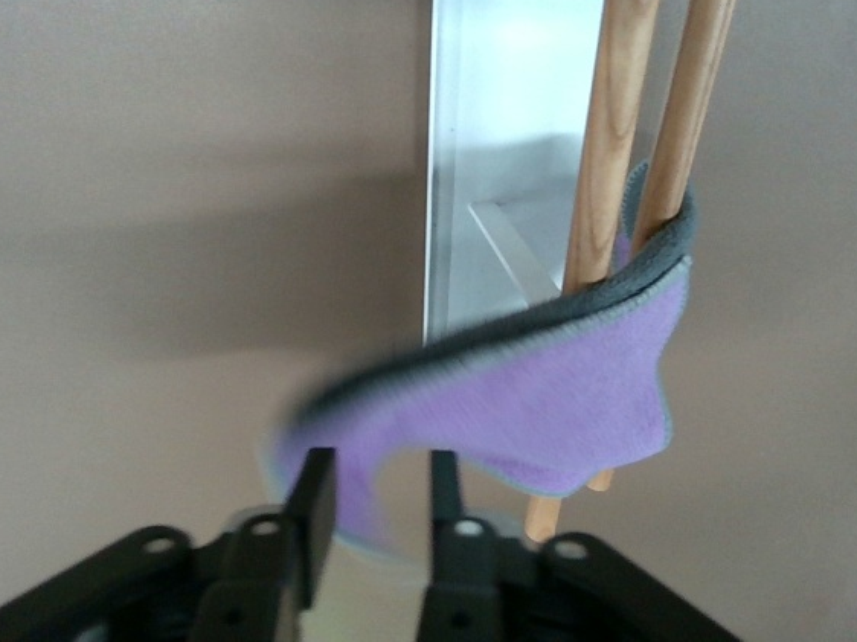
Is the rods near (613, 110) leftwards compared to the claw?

No.

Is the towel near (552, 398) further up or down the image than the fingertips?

In the image, the towel near (552, 398) appears further up.

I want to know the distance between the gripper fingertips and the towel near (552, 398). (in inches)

It's 3.2 in.

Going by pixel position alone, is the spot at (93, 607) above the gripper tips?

No.

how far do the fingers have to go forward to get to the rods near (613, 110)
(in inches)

About 0.9 in.

